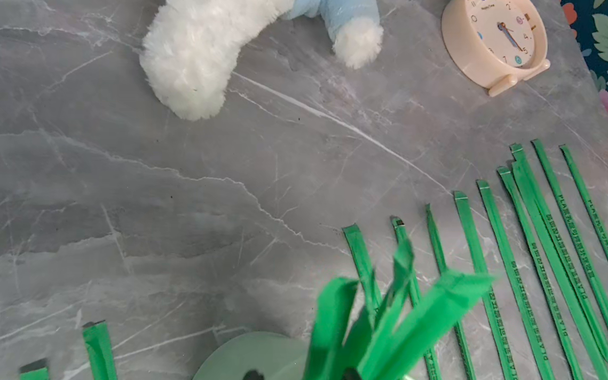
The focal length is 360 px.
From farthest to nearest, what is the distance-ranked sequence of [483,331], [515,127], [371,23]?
1. [515,127]
2. [483,331]
3. [371,23]

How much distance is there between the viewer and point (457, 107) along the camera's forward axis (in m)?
0.396

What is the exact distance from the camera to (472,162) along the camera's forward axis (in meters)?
0.382

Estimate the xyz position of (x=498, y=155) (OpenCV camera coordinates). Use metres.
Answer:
(0.217, -0.037, 0.398)

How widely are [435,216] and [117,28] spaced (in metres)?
0.318

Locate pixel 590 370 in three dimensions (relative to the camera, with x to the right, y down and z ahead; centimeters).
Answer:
(29.0, 17.0, 36.2)

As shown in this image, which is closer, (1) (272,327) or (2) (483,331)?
(1) (272,327)

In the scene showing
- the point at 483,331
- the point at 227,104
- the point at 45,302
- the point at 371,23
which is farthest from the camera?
the point at 483,331

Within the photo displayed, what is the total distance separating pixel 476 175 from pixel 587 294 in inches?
6.95

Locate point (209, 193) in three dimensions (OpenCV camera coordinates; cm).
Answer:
(-7.3, 0.2, 27.8)

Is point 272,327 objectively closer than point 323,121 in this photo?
Yes

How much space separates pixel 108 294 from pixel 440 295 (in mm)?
228

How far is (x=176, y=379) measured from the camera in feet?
0.789

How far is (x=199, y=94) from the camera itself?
0.257m

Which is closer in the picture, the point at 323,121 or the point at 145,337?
the point at 145,337

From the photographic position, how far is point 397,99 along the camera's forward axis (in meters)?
0.368

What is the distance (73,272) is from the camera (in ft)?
0.775

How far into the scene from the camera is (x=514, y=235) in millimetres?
376

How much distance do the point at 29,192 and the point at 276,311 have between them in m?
0.184

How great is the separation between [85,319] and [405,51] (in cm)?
37.0

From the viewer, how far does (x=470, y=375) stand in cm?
31.0

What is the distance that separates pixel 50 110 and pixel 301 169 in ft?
0.622

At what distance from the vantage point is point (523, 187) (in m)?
0.397
